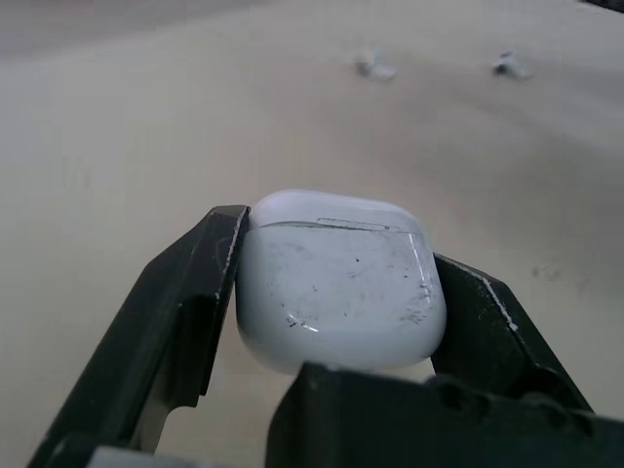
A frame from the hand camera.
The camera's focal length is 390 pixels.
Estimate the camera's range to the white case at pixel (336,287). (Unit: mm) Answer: I'd say 80mm.
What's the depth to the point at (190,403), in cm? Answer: About 7cm from the camera.
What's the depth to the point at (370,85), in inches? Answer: The point at (370,85) sits about 9in away.
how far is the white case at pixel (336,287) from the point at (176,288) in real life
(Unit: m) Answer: Approximately 0.03m.
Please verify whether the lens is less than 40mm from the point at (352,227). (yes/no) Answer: no
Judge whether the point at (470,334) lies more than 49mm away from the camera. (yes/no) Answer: yes
